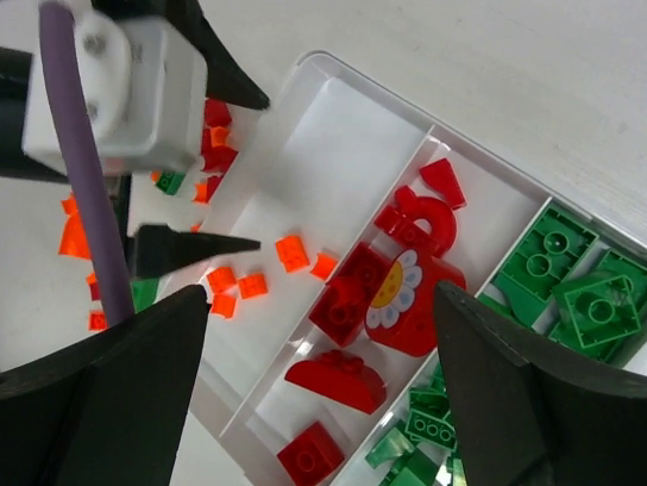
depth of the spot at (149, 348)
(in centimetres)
10.5
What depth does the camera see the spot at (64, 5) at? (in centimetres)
11.1
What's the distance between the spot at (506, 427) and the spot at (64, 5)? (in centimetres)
13.4
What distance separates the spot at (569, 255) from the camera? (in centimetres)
26.2
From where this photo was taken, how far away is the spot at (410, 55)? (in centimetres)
33.1
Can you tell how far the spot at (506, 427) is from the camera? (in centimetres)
8.5
